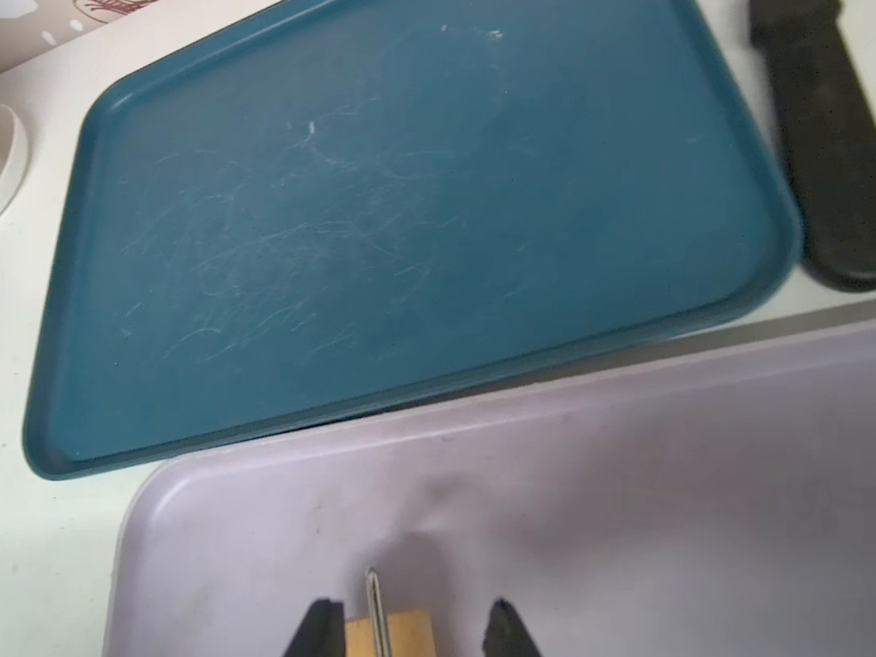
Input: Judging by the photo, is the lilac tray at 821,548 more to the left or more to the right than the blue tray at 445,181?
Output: right
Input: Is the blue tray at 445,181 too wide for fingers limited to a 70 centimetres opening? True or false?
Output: false
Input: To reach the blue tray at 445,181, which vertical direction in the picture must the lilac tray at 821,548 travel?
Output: up
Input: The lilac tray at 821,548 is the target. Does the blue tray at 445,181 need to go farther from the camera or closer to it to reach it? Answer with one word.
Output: closer
